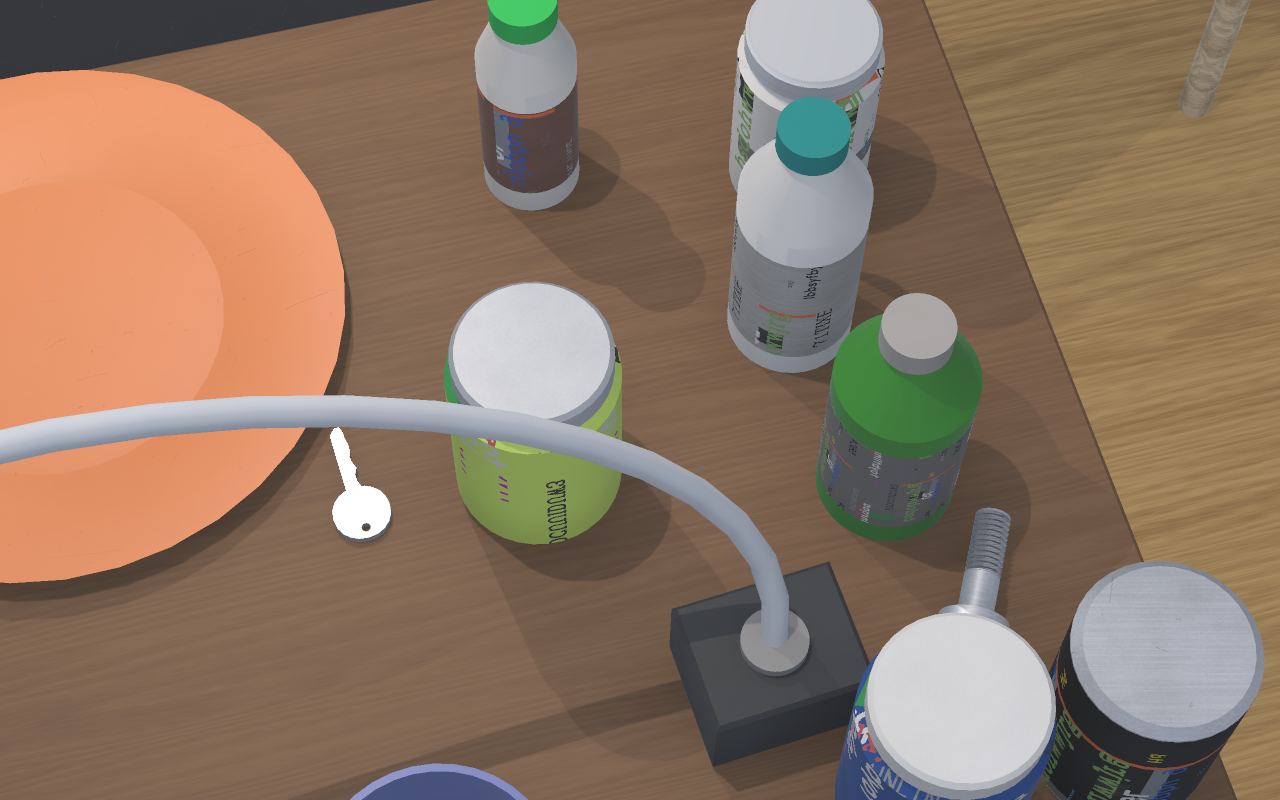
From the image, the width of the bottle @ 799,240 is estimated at 56 mm.
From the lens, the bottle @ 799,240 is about 985 mm away.
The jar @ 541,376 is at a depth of 951 mm.
